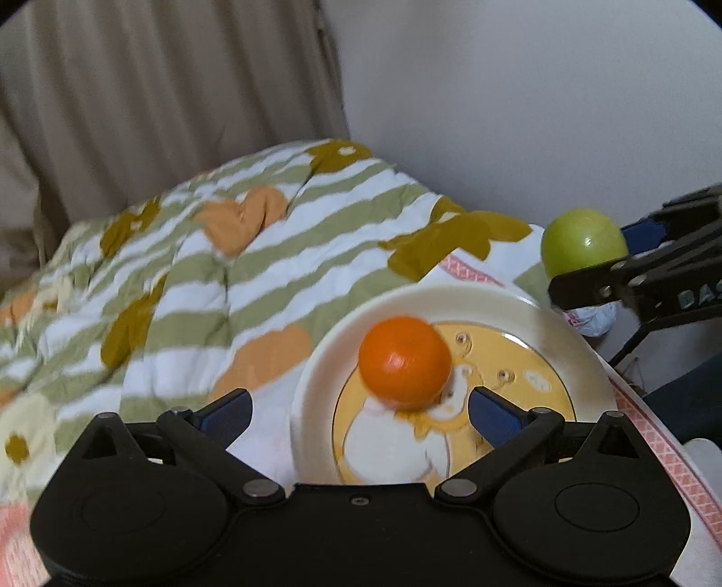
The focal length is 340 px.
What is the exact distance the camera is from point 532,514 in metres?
0.049

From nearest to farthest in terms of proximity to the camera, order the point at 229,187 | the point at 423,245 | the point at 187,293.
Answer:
the point at 423,245 → the point at 187,293 → the point at 229,187

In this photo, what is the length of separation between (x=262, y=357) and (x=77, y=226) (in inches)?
39.03

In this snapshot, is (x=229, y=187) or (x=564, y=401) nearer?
(x=564, y=401)

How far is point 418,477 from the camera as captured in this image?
0.181 m

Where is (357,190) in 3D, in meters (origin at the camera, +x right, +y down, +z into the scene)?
(-0.009, -0.279, 0.728)

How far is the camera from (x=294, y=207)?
2.388 feet

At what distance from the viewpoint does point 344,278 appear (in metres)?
0.499

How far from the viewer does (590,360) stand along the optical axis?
18.6 cm

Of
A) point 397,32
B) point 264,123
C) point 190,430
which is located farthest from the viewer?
point 264,123

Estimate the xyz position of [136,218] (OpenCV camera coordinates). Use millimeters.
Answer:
(-688, -293, 839)

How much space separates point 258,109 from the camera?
3.449ft

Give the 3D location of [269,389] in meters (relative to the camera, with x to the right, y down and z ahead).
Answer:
(-0.076, 0.061, 0.267)

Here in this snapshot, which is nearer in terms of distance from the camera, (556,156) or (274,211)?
(556,156)

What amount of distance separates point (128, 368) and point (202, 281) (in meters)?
0.204

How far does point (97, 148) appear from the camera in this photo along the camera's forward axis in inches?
30.59

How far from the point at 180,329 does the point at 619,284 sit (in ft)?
1.745

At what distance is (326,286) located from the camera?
506 mm

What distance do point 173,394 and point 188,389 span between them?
0.079 feet

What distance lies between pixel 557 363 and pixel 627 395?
65 millimetres

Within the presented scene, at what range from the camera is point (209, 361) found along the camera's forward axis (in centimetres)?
47.0

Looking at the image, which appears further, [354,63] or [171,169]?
[171,169]

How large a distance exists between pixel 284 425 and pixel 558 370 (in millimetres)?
196
